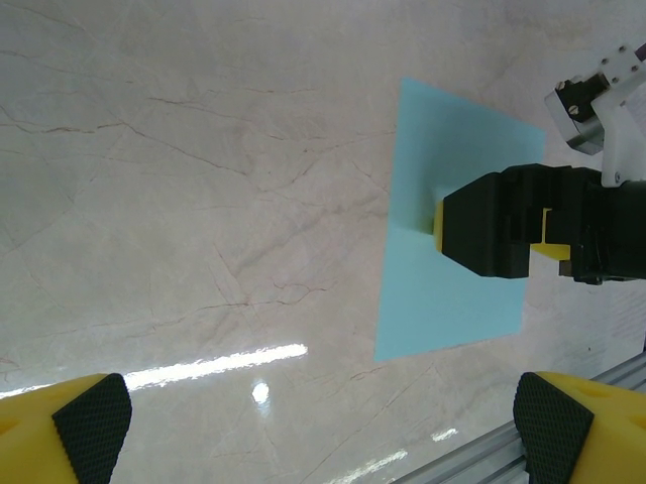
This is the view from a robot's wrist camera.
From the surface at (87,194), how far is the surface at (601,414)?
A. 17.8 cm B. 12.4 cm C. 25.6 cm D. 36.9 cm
A
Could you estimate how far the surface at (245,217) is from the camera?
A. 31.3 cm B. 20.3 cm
B
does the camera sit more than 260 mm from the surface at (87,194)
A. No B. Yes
A
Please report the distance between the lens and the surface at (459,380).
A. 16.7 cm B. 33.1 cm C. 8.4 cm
B
